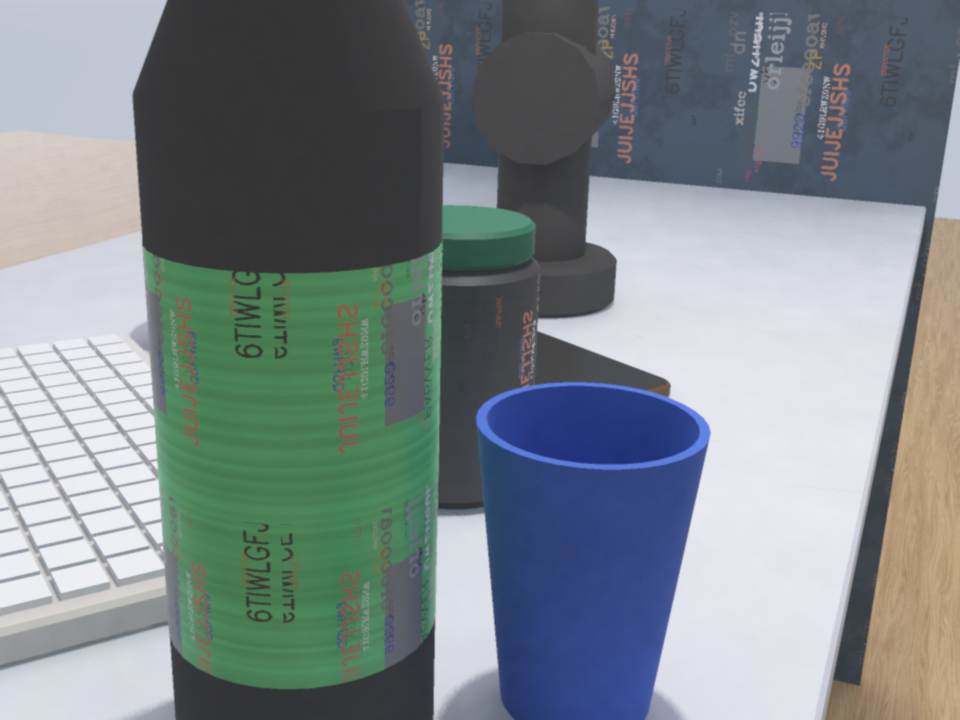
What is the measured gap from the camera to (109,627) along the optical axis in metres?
0.37

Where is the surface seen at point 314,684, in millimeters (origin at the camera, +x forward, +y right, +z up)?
(287, -43, -84)

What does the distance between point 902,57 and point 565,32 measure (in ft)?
2.03

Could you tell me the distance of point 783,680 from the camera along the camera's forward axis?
36.5 centimetres

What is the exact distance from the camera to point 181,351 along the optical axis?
0.27 metres

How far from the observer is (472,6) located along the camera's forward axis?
135.1 cm

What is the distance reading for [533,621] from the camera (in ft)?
1.05

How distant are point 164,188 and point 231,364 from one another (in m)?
0.04

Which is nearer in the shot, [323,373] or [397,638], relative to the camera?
[323,373]

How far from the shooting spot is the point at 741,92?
4.127ft

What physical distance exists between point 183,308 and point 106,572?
6.62 inches

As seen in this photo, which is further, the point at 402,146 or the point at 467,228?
the point at 467,228

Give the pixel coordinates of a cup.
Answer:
(585, 541)

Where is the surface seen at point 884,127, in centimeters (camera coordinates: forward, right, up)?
(121.0, 44.0, 25.3)

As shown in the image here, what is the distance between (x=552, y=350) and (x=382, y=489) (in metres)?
0.40

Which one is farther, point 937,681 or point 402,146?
point 937,681

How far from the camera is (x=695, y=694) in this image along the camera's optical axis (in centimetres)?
35.6

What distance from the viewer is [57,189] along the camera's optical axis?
14.841ft
